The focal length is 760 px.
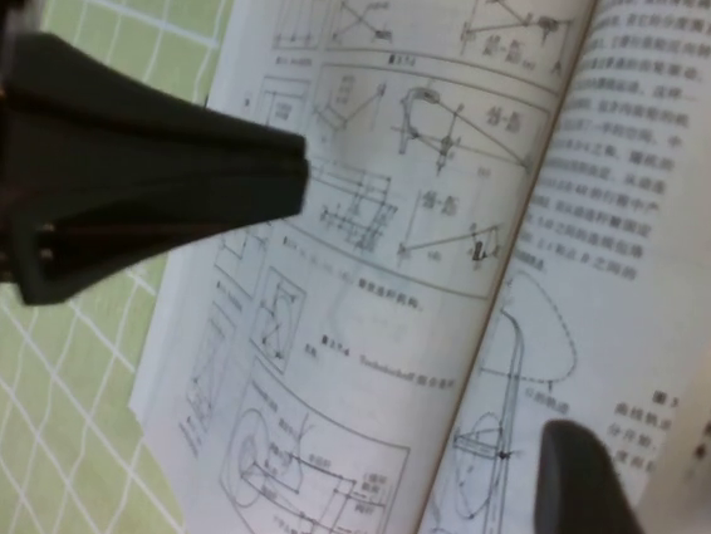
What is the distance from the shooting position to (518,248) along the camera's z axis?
7.56 inches

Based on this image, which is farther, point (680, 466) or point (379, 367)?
point (379, 367)

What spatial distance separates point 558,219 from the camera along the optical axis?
0.181 m

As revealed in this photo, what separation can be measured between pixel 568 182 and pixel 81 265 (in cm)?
11.7

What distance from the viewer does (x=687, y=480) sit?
6.03 inches

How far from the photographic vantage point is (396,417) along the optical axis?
8.11 inches

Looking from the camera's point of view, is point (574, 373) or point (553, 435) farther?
point (574, 373)

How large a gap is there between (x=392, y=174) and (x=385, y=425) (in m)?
0.069

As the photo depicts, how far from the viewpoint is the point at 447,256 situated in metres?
0.199

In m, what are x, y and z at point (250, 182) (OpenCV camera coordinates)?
(-0.025, -0.020, 0.183)

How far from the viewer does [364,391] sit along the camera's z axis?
8.22 inches

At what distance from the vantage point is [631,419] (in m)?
0.162

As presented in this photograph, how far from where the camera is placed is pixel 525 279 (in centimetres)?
18.6

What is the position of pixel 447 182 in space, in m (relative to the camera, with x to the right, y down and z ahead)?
(0.024, -0.022, 0.199)

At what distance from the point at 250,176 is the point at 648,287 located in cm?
9.4

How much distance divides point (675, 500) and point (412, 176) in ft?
0.329

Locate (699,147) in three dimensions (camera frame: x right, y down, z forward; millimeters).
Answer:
(71, -25, 159)

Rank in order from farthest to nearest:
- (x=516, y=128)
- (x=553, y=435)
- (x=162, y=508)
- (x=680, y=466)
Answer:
(x=162, y=508)
(x=516, y=128)
(x=680, y=466)
(x=553, y=435)

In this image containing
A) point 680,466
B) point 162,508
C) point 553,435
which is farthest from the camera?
point 162,508

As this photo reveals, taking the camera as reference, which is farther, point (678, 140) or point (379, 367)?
point (379, 367)

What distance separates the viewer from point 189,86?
32.7 centimetres

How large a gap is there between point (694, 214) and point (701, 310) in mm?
20

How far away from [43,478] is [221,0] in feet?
0.938
